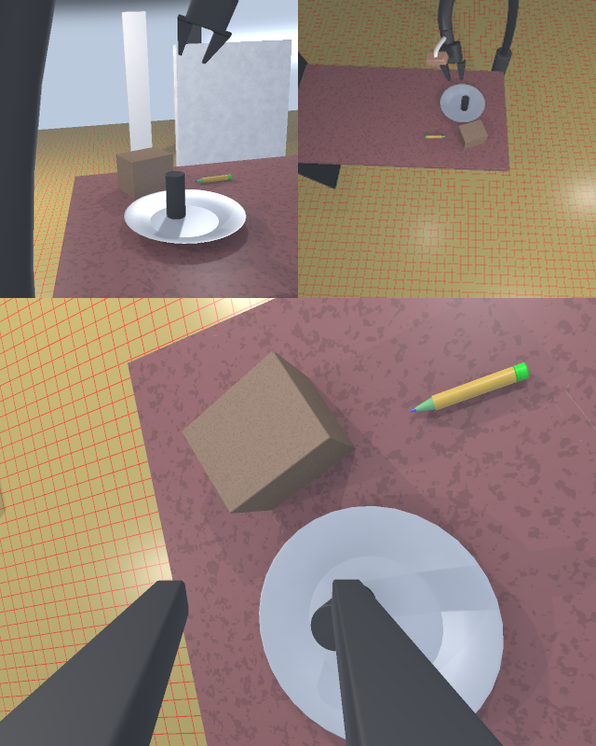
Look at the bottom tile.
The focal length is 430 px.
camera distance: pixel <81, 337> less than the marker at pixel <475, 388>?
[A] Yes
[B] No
B

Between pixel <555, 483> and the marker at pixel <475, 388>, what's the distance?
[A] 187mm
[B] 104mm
B

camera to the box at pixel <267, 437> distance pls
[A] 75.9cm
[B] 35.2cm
B

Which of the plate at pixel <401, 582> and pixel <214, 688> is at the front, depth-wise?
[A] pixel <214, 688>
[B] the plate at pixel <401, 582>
B

